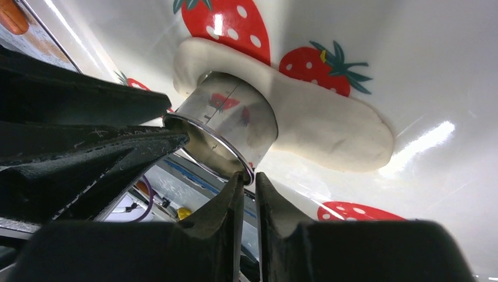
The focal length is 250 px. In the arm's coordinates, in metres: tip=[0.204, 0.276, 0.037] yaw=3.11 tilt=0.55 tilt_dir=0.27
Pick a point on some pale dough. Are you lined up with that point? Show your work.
Pale dough: at (334, 132)
Going straight down, the gripper lands at: (270, 143)
Error right in the picture ≈ 0.032 m
Error up in the picture ≈ 0.033 m
Picture right, in the arm's axes = (cos(yaw), sin(yaw)) = (cos(3.11), sin(3.11)) = (-1.000, 0.032)
Picture up, in the arm's axes = (-sin(yaw), cos(yaw)) = (-0.032, -1.000)
Move = error right × picture right + error up × picture up = 0.032 × (-1.000, 0.032) + 0.033 × (-0.032, -1.000) = (-0.033, -0.032) m
Goal = tip + move = (0.204, 0.276) + (-0.033, -0.032) = (0.171, 0.244) m
Length of the move = √((-0.033)² + (-0.032)²) = 0.046 m
Lined up (within 0.02 m)? 0.046 ≥ 0.02, so no
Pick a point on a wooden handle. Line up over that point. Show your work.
Wooden handle: at (13, 20)
Going straight down, the gripper lands at: (270, 143)
Error right in the picture ≈ -0.253 m
Error up in the picture ≈ 0.006 m
Picture right, in the arm's axes = (cos(yaw), sin(yaw)) = (cos(3.11), sin(3.11)) = (-1.000, 0.032)
Picture up, in the arm's axes = (-sin(yaw), cos(yaw)) = (-0.032, -1.000)
Move = error right × picture right + error up × picture up = -0.253 × (-1.000, 0.032) + 0.006 × (-0.032, -1.000) = (0.253, -0.014) m
Goal = tip + move = (0.204, 0.276) + (0.253, -0.014) = (0.457, 0.262) m
Length of the move = √(0.253² + (-0.014)²) = 0.253 m
Lined up before moving (within 0.02 m)? 0.253 ≥ 0.02, so no
